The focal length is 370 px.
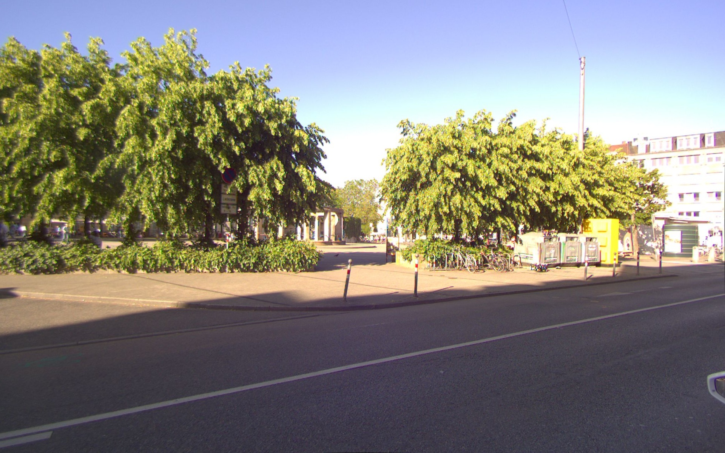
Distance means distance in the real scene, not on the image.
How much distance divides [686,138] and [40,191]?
87.3m

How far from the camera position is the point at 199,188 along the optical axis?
12673mm

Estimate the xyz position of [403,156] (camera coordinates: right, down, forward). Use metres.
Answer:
(1.68, -3.09, 16.39)

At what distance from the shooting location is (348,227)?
7226cm

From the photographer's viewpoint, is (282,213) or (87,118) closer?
(87,118)

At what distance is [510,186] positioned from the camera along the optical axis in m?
16.7

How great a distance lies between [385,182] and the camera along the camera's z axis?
58.3 ft

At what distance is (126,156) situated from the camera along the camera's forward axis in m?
12.2

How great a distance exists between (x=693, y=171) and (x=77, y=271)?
3352 inches

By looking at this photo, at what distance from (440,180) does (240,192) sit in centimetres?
809

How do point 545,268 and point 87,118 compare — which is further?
point 545,268

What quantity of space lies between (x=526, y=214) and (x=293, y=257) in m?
12.1

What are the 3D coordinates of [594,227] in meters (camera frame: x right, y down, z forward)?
(12.33, -0.09, 20.00)

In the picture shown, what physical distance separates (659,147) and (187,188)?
82.6 metres

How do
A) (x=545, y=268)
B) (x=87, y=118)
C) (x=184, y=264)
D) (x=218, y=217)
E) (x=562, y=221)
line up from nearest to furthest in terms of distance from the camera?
(x=87, y=118) → (x=184, y=264) → (x=218, y=217) → (x=545, y=268) → (x=562, y=221)

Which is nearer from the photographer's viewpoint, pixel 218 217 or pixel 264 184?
pixel 264 184

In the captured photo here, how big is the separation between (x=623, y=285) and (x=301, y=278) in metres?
10.3

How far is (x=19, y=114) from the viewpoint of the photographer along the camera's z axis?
1026 cm

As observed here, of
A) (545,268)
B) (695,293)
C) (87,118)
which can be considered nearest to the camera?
(695,293)

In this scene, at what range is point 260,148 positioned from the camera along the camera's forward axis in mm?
13595

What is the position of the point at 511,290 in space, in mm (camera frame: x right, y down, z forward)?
(4293, 1741, 10939)

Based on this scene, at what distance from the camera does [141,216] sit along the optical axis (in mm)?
12462

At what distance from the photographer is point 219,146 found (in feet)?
41.3
